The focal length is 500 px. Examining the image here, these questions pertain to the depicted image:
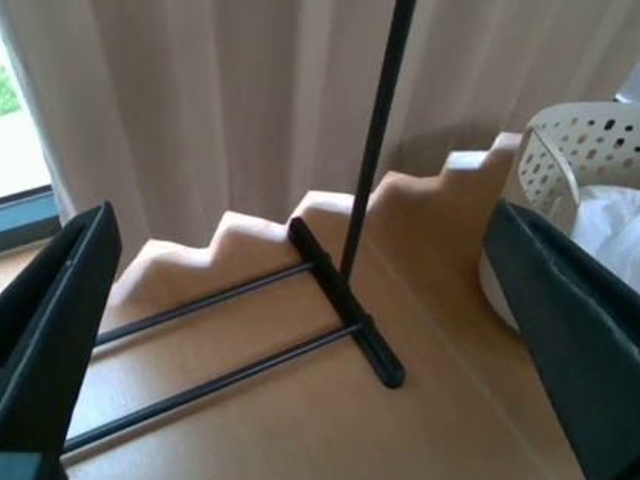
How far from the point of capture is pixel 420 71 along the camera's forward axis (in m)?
1.015

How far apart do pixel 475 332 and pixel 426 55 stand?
0.546m

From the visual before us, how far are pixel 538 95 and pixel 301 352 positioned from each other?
859mm

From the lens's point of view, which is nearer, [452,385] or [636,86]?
[452,385]

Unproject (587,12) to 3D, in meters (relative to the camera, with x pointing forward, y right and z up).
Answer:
(1.113, 0.563, 0.483)

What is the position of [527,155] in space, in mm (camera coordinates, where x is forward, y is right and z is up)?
(842, 332, 137)

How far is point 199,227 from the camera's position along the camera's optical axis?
97.3 cm

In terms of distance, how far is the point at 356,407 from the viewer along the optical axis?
0.859m

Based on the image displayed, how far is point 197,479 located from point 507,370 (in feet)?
1.896

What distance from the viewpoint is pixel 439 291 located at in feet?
3.447

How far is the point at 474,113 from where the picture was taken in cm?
117.0

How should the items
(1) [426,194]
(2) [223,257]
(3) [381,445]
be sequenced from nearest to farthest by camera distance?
(3) [381,445]
(2) [223,257]
(1) [426,194]

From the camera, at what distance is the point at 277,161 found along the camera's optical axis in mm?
973

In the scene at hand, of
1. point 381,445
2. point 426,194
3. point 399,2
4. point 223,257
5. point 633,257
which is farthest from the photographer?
point 426,194

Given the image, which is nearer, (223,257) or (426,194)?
(223,257)

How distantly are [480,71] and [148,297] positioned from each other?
2.674 ft

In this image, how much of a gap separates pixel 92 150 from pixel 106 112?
6.3 centimetres

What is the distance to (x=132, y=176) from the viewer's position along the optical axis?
844 millimetres

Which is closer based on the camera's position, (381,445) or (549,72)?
(381,445)

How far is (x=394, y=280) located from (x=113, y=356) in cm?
57.2

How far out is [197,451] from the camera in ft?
2.537

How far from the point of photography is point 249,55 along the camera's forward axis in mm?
805

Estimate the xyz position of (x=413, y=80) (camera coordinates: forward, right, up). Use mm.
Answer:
(1019, 182, 319)
